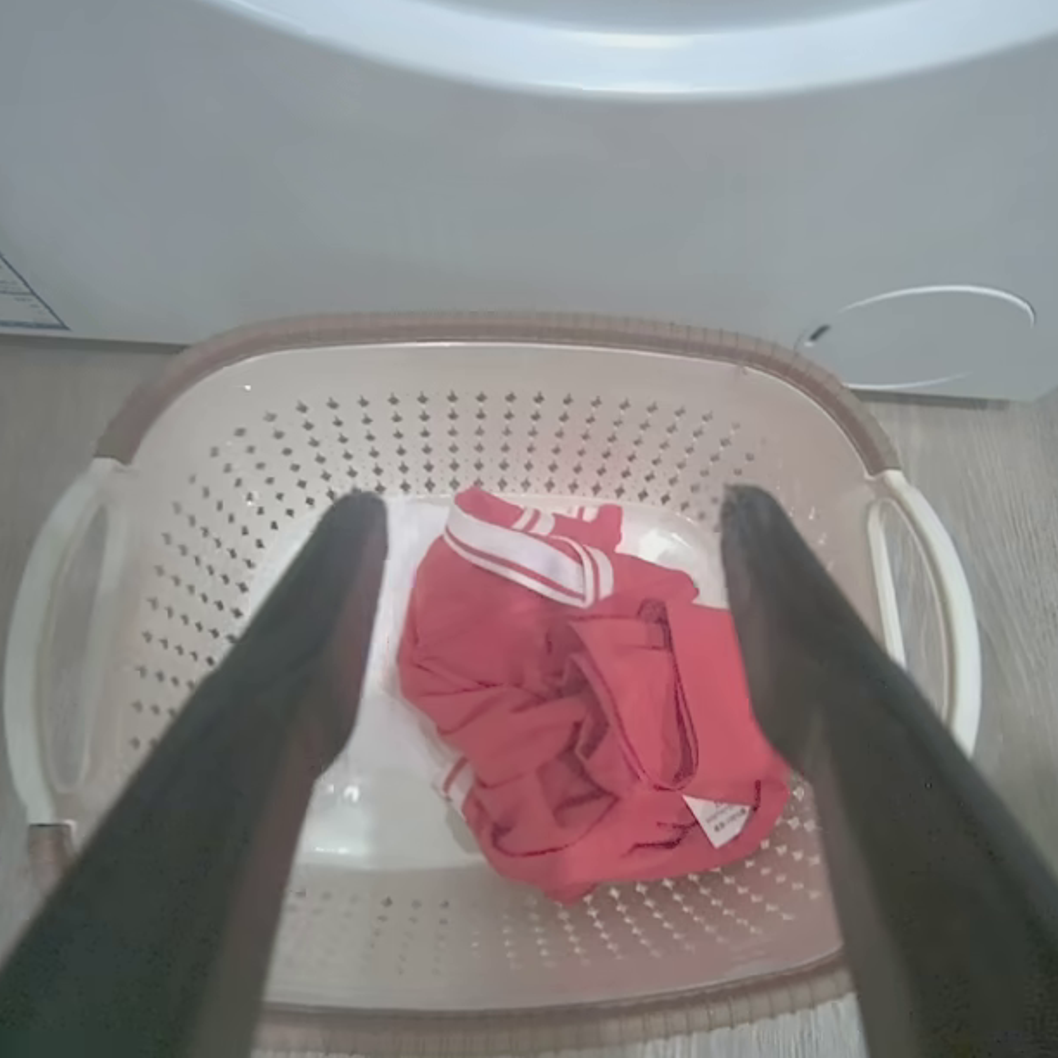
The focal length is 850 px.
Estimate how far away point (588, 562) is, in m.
0.406
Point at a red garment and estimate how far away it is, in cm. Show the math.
Location: (585, 713)
Opposite edges: (506, 500), (650, 880)
Span in pixels = √((650 - 506)² + (880 - 500)²) = 406 px
True span ≈ 18.7 cm
Distance = focal length · true span / span in pixels = 850 · 18.7 / 406 = 39.2 cm
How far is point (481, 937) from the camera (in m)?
0.328
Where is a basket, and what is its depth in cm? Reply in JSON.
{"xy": [256, 471], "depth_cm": 39.2}
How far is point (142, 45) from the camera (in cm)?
26.1
